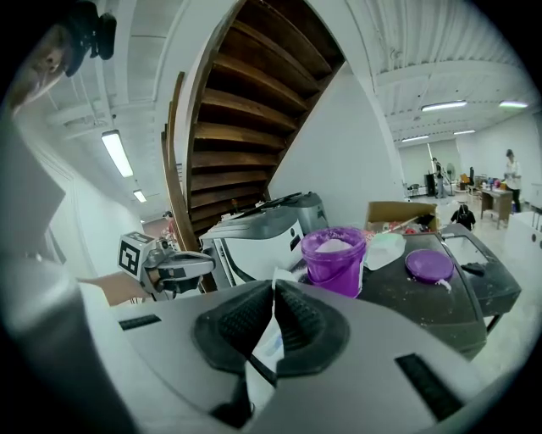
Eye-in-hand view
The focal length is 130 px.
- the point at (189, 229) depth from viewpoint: 53 inches.
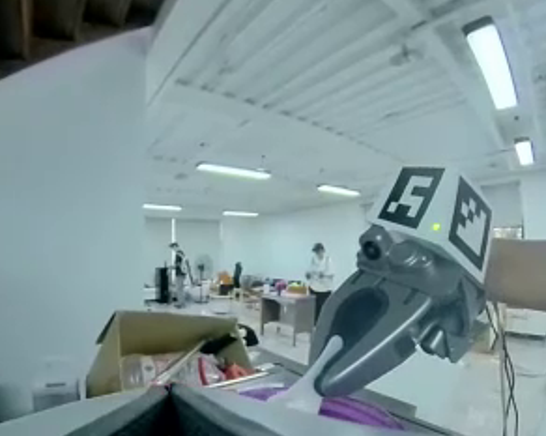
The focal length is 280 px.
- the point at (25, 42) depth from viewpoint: 32 inches.
